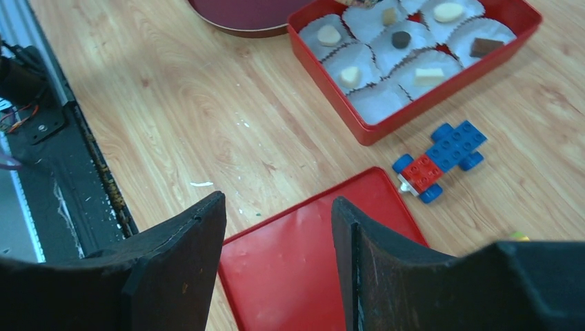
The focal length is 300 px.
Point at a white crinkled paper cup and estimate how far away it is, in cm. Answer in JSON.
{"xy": [480, 27], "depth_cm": 39.7}
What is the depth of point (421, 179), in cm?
32.8
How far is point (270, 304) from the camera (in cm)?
36.0
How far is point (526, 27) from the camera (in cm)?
36.5
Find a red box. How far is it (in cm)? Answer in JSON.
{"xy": [517, 15], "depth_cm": 37.0}
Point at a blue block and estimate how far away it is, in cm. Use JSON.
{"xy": [457, 145], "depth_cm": 33.3}
